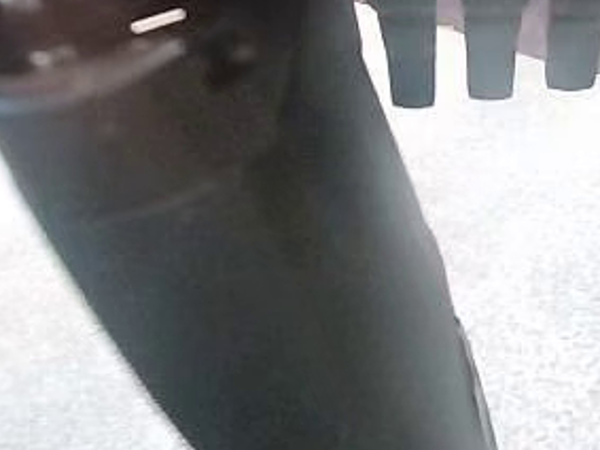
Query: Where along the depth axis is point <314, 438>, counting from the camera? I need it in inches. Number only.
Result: 3.5
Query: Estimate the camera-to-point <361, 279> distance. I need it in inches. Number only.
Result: 3.2
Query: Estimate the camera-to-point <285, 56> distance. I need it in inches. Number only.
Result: 2.6
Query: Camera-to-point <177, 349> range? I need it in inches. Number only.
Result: 3.1
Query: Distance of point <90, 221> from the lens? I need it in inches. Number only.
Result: 2.7
